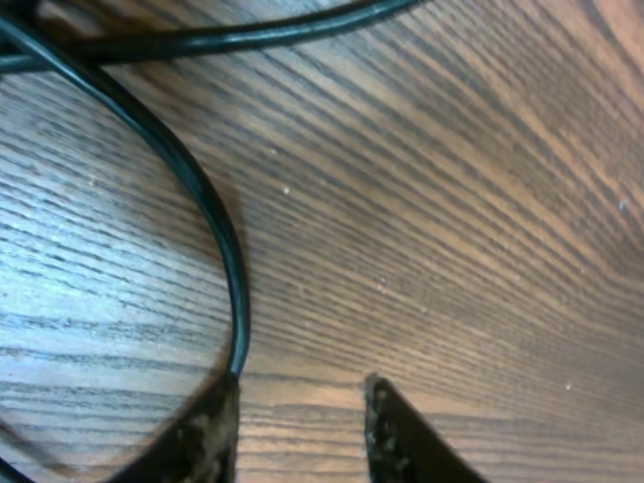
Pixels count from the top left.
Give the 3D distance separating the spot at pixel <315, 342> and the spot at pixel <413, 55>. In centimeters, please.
About 8.3 cm
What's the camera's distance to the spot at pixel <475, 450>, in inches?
About 7.5 in
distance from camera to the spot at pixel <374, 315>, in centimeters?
About 13.3 cm
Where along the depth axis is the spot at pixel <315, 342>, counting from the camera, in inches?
About 5.2 in
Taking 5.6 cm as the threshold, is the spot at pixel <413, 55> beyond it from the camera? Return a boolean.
True
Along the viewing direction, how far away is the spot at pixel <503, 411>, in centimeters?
About 18.1 cm
